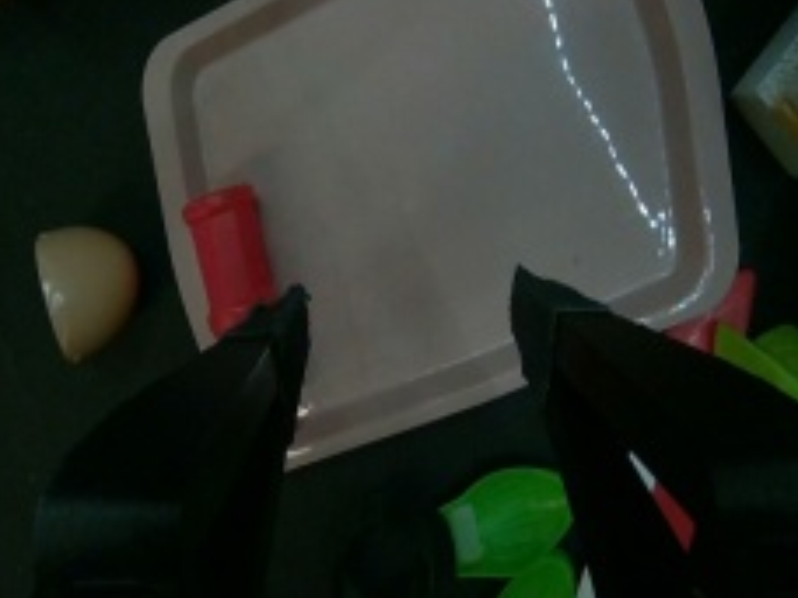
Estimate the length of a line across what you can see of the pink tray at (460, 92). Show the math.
Physical size ≈ 22.2 cm
Opposite edges: (172, 262), (709, 41)
Size in pixels = √((709 − 172)² + (262 − 41)²) = 581 px
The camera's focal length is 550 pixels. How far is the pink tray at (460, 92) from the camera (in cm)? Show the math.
Depth = focal length × physical size ÷ size in pixels = 550 × 22.2 ÷ 581 = 21.0 cm
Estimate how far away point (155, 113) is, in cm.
23.0
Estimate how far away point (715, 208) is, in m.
0.209
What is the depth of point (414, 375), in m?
0.230
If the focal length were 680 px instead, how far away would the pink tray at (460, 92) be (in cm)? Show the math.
Depth = focal length × physical size ÷ size in pixels = 680 × 22.2 ÷ 581 = 26.0 cm
